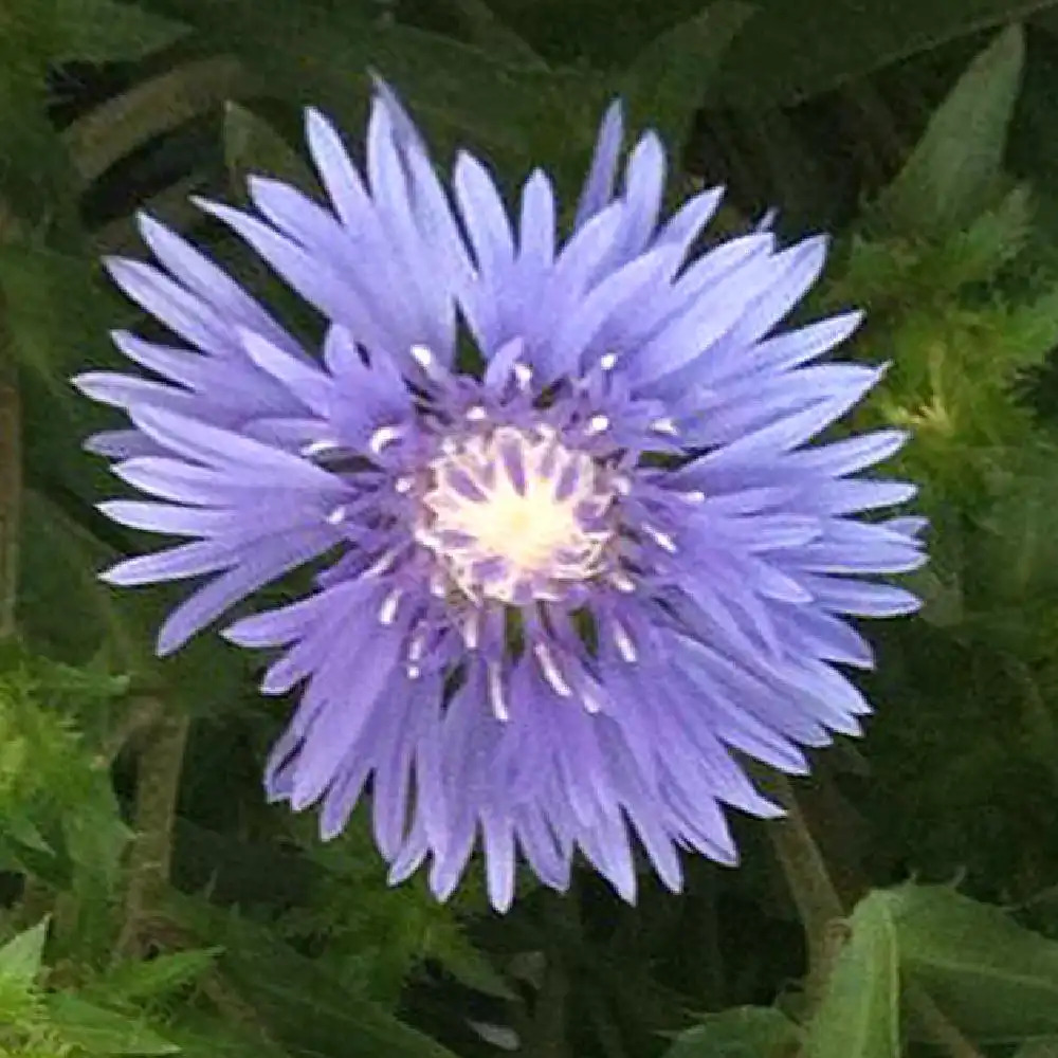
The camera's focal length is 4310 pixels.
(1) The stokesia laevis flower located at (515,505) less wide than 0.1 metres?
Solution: yes
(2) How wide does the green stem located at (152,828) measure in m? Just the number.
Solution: 0.003
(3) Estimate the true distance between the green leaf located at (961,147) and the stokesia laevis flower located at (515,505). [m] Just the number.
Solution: 0.067
